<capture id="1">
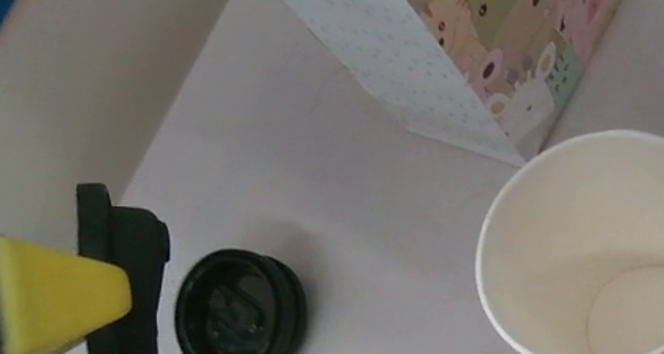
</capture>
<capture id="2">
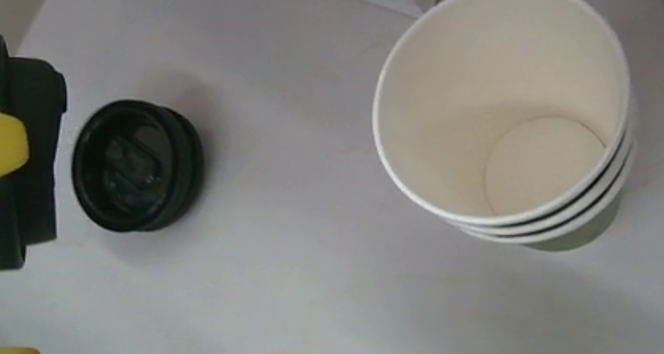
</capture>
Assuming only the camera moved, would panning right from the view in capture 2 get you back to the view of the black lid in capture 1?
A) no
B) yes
A

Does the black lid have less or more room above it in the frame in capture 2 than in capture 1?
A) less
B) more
A

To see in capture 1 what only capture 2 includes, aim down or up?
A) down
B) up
A

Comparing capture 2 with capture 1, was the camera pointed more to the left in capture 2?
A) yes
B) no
B

